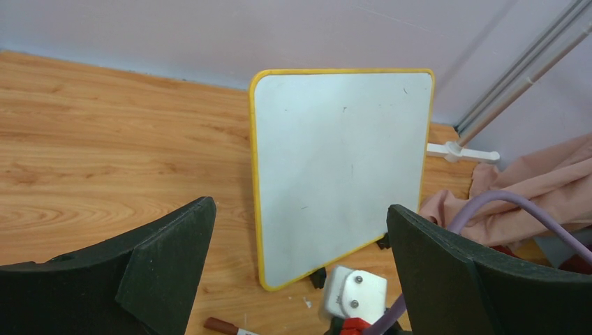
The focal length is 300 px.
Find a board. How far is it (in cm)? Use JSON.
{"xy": [299, 206], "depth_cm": 38.7}
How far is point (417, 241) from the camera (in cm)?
11.0
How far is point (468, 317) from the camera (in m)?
0.077
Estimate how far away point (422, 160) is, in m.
0.541
